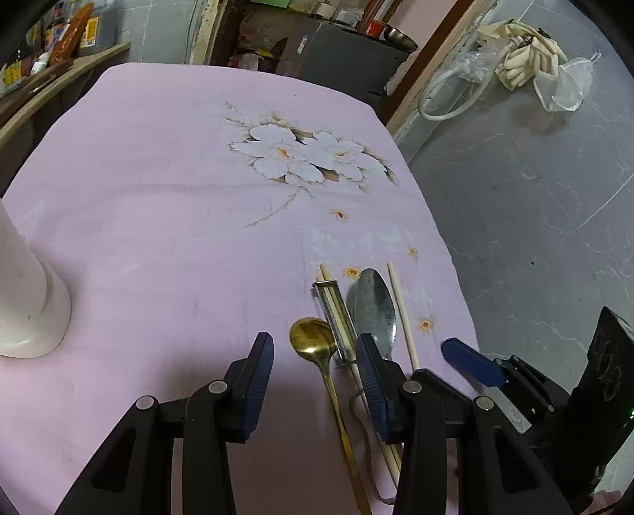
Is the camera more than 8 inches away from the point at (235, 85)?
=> Yes.
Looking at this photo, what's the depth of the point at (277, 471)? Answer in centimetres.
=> 9.1 centimetres.
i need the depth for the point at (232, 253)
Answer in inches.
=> 5.9 inches.
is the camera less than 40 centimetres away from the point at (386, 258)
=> Yes.
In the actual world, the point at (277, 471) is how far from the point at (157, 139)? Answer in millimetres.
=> 271 millimetres.
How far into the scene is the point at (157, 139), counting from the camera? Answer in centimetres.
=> 18.3 centimetres.
